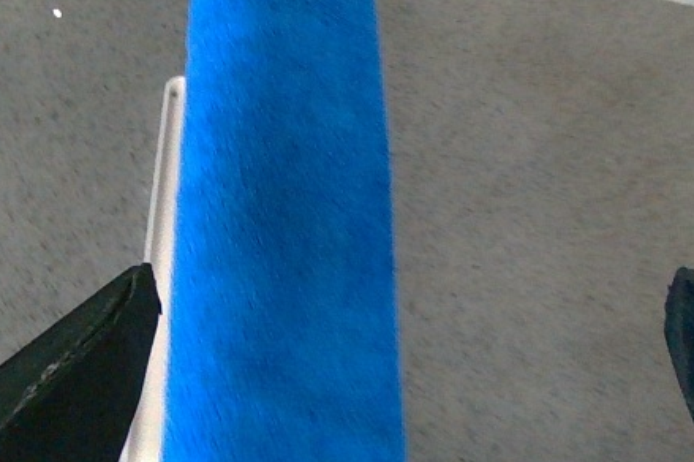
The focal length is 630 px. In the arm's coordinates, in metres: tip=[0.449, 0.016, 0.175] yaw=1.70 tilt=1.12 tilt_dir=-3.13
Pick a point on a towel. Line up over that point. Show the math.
Towel: pixel (283, 435)
Where the gripper would land: (283, 428)
Offset right in the picture ≈ 0.000 m
Offset up in the picture ≈ -0.002 m
Picture right, in the arm's axes = (cos(yaw), sin(yaw)) = (cos(1.70), sin(1.70)) = (-0.129, 0.992)
Picture up, in the arm's axes = (-sin(yaw), cos(yaw)) = (-0.992, -0.129)
Move = offset right · picture right + offset up · picture up = 0.000 · (-0.129, 0.992) + (-0.002) · (-0.992, -0.129) = (0.002, 0.000) m
New position = tip + move = (0.449, 0.016) + (0.002, 0.000) = (0.451, 0.016) m
Length of the move = √(0.002² + 0.000²) = 0.002 m
Lined up already (within 0.02 m)? 0.002 < 0.02, so yes
